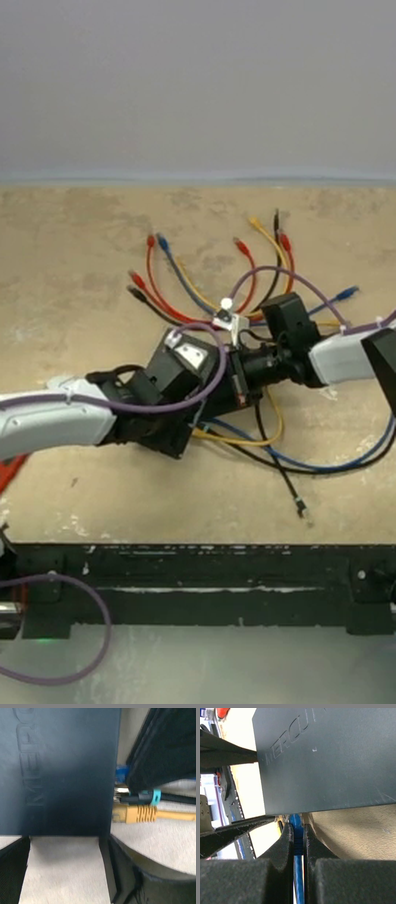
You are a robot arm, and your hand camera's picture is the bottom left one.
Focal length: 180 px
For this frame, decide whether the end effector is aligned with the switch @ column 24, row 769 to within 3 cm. no
